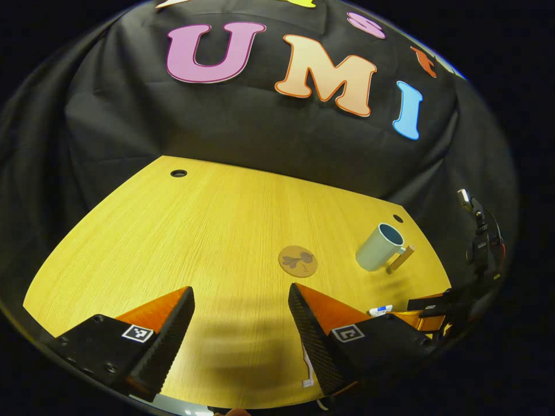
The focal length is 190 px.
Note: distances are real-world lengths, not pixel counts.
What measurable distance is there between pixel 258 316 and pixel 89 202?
941 mm

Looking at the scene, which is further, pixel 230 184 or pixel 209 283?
pixel 230 184

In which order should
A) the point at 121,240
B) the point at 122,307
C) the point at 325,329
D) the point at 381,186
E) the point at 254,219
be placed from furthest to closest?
the point at 381,186
the point at 254,219
the point at 121,240
the point at 122,307
the point at 325,329

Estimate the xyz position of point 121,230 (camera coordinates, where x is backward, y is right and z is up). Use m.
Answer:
(-0.257, -0.293, -0.048)

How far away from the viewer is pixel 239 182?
21.34 inches

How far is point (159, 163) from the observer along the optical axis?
539 mm

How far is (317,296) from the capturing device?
0.123 m

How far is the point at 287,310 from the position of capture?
0.238 m

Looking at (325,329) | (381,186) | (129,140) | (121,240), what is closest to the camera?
(325,329)

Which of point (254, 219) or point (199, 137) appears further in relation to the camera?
point (199, 137)

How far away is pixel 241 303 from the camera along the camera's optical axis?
0.755ft

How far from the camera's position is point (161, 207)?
350 millimetres

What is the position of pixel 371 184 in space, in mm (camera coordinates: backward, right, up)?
(-705, 399, 114)

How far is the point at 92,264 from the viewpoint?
6.81 inches

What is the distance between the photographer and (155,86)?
39.8 cm

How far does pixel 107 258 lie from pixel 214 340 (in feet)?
0.748

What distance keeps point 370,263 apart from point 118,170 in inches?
36.17

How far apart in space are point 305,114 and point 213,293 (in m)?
0.610

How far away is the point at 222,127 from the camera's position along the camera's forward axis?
1.811 ft

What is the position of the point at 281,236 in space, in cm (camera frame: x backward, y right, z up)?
(-38.1, 0.9, -6.7)

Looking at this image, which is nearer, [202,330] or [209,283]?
[202,330]

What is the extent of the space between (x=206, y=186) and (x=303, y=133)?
1.245 ft

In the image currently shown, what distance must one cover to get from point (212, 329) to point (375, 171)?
0.764 m
